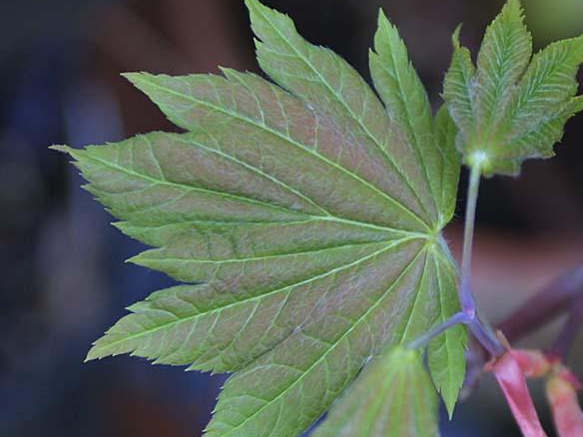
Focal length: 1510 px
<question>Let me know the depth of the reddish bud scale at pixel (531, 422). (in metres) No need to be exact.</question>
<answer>I'd say 0.18 metres.</answer>
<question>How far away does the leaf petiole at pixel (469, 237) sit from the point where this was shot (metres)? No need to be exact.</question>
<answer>Its depth is about 0.17 metres.</answer>
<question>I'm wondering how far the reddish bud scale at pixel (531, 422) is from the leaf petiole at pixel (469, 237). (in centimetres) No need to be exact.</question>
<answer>About 2 centimetres apart.</answer>
